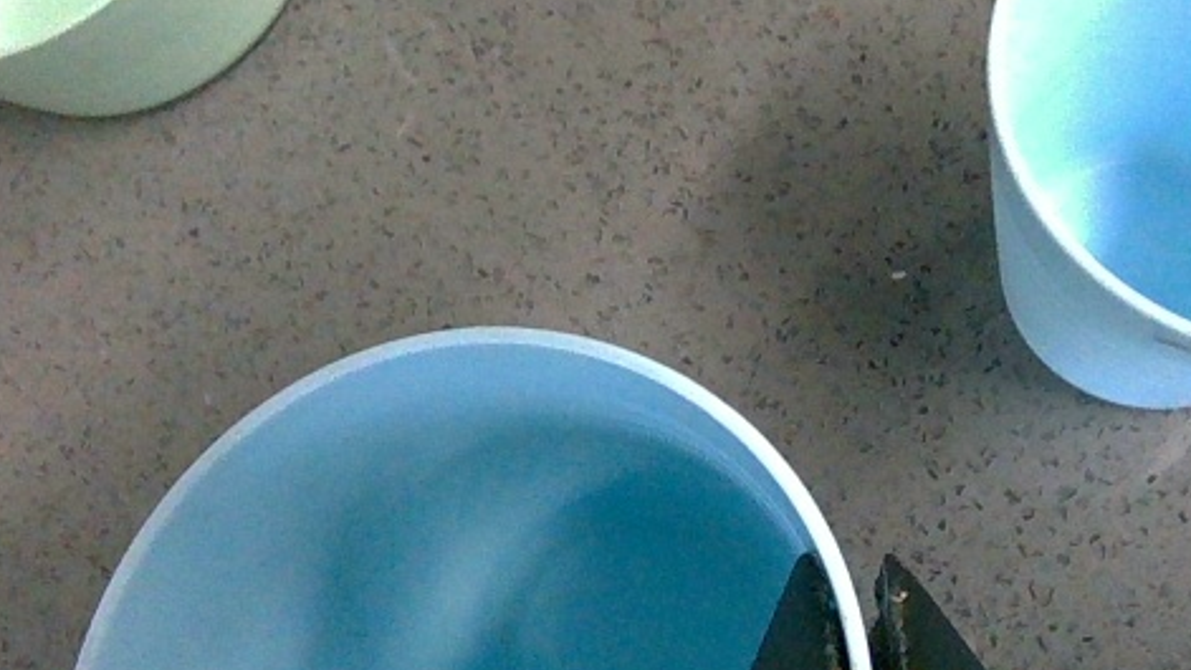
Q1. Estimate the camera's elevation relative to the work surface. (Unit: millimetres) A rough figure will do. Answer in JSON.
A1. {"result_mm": 207}

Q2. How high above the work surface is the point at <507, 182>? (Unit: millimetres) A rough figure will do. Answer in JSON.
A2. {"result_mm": 0}

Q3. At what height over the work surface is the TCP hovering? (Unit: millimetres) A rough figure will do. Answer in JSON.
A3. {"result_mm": 103}

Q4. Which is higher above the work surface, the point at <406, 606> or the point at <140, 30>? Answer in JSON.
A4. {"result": "point at <406, 606>"}

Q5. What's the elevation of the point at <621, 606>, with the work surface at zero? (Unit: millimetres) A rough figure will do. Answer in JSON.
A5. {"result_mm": 35}

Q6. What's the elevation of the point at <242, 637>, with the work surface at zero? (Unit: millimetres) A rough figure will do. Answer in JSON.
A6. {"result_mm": 100}

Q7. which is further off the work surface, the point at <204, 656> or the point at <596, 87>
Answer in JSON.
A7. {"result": "point at <204, 656>"}

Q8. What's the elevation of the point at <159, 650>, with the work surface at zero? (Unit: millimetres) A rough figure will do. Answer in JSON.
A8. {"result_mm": 113}

